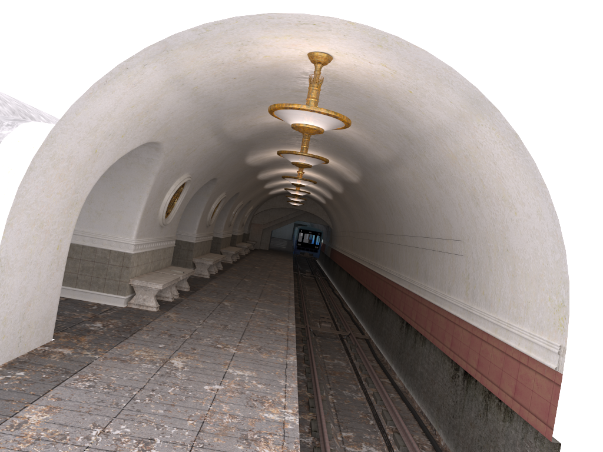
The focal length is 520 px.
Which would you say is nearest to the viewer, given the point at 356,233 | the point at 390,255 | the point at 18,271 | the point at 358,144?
the point at 18,271

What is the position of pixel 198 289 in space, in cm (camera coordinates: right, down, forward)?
(-254, 157, 1286)

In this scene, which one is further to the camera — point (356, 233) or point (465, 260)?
point (356, 233)

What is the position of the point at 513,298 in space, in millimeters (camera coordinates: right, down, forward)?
(2597, 892, 6405)

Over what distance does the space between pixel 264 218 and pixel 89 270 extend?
25.5m

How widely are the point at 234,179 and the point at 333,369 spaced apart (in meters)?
7.03

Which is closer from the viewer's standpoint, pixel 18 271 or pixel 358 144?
pixel 18 271

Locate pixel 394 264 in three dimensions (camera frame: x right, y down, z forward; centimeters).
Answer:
(245, 102, 1377)

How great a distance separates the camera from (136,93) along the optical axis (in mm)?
5884

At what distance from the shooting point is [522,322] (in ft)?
20.0

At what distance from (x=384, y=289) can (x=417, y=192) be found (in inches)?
210

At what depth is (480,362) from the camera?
23.5 ft

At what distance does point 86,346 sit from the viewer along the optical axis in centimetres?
658

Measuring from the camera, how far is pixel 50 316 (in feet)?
21.1

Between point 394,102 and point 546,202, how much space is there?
2.58m

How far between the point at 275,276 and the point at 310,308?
2.34 m

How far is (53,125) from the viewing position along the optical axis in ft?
25.1

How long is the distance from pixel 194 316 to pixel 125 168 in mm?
2927

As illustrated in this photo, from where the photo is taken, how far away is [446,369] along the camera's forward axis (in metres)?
8.74

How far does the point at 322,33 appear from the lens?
5531 mm

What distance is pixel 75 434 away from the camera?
165 inches

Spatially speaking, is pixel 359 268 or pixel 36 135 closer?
pixel 36 135

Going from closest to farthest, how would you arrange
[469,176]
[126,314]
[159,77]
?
[159,77]
[469,176]
[126,314]
